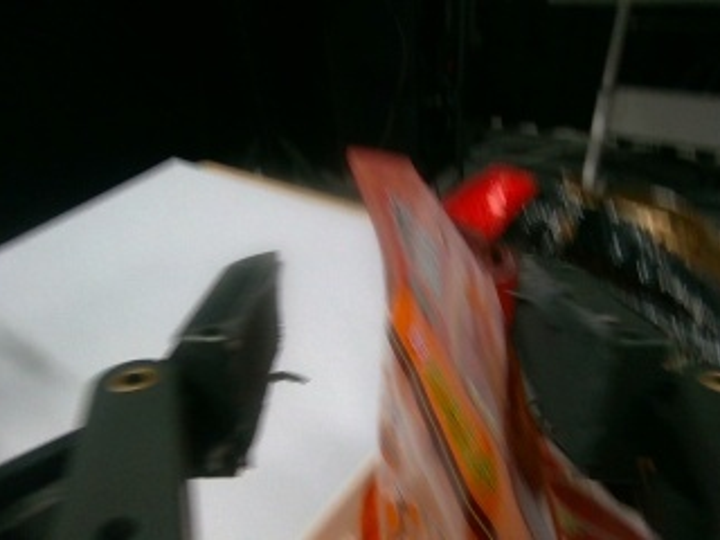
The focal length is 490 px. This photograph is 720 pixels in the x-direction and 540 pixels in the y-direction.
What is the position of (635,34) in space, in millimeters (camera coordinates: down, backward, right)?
(-712, -1492, 834)

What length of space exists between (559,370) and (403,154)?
1.726m

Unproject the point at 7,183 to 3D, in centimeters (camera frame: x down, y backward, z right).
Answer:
(-20.6, -113.3, -83.9)

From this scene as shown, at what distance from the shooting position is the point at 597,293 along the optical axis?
0.269ft

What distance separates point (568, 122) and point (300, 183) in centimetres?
119.0

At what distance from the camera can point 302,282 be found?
51.2 cm

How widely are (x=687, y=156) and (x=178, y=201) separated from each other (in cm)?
197.3

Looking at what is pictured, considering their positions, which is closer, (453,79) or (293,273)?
(293,273)

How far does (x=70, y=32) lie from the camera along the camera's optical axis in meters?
1.151

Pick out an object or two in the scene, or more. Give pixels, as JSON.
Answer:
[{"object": "packet", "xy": [435, 372]}]

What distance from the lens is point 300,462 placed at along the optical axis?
1.144ft

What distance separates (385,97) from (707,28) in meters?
0.962

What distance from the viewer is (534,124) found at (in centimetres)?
218.9

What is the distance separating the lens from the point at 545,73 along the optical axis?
6.663ft

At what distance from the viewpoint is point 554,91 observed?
2055mm

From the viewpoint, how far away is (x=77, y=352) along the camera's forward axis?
1.494ft

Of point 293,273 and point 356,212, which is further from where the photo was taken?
point 356,212

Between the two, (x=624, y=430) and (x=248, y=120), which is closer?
(x=624, y=430)
